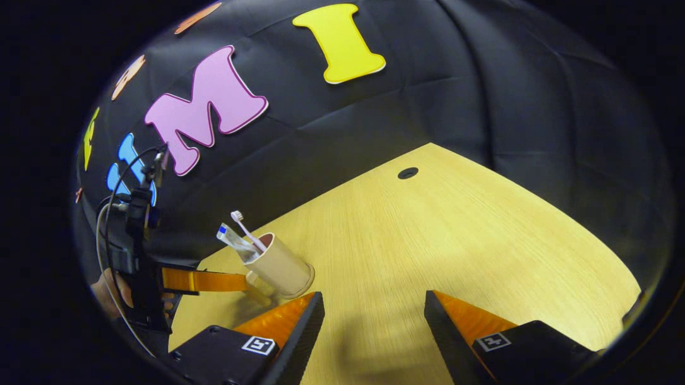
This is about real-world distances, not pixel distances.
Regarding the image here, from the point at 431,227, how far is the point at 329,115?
39.2 cm

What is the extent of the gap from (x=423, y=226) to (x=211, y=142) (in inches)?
22.12

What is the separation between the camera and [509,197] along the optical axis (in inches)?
9.18

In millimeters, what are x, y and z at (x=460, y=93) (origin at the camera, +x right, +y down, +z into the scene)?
(326, -336, 450)

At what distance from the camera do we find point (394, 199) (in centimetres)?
39.9

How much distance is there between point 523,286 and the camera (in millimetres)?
123

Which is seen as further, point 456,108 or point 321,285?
point 456,108

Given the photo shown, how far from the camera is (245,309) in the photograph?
317mm

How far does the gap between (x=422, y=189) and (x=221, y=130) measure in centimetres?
52.1

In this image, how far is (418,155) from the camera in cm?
52.3

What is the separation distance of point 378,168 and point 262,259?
42.6cm

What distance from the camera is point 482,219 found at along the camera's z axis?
233 mm

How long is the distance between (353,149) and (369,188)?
0.140 metres

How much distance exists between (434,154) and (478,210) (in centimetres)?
27.4

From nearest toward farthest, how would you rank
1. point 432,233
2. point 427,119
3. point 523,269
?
1. point 523,269
2. point 432,233
3. point 427,119

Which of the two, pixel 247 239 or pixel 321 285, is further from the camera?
pixel 247 239

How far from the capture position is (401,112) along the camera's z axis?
0.502 metres

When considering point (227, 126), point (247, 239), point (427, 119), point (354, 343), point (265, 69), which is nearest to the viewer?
point (354, 343)

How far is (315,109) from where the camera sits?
0.476 meters

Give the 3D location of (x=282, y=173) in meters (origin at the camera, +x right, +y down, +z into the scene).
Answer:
(-0.172, -0.064, 0.563)

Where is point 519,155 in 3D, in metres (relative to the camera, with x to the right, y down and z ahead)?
(0.459, -0.125, 0.375)

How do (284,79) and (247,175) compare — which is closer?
(284,79)

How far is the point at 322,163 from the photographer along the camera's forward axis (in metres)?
0.564
